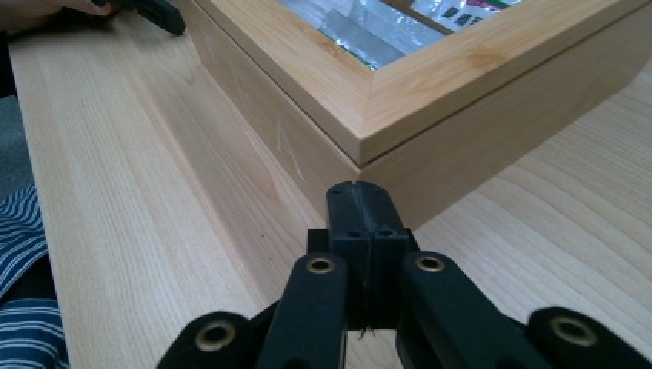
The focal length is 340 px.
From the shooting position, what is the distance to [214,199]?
0.20 metres

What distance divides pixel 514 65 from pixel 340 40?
0.253 feet

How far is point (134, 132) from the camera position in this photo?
241 mm

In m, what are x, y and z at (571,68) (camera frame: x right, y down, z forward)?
(0.111, -0.052, 0.149)

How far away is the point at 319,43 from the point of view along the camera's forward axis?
4.98 inches

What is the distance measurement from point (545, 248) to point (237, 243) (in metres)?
0.16

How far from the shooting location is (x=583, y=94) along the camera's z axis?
185mm

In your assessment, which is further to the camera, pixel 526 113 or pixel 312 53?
pixel 526 113

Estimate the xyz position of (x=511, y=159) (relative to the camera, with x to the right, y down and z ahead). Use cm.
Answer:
(10.5, -1.4, 18.8)

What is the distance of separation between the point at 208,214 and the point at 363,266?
0.14 metres

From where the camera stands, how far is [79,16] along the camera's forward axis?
1.190ft

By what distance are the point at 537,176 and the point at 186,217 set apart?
20.2 cm

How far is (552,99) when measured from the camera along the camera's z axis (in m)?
0.16

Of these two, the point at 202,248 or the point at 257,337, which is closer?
the point at 257,337

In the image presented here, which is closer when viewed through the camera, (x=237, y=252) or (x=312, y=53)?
(x=312, y=53)

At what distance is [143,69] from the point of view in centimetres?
28.9

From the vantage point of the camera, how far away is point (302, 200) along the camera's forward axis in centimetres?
19.3

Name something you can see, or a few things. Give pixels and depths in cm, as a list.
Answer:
- striped sleeve [23,246]: 21.6 cm
